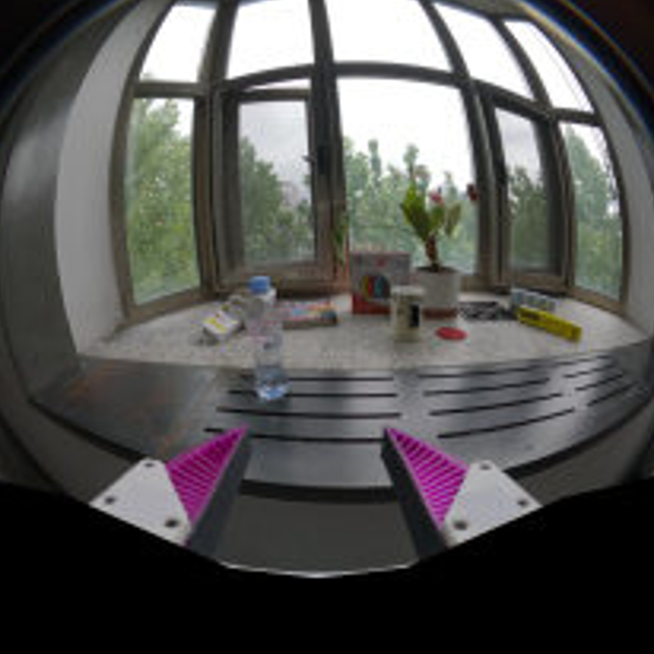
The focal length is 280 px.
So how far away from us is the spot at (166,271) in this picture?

I'd say 1104 mm.

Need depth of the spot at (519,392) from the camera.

That's 434 mm.

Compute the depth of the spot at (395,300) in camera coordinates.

Its depth is about 686 mm.

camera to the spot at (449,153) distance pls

Roughly 1032 mm from the viewpoint.

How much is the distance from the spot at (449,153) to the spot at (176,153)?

It's about 1296 mm.

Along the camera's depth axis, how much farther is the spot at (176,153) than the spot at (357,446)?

About 605 mm further away.

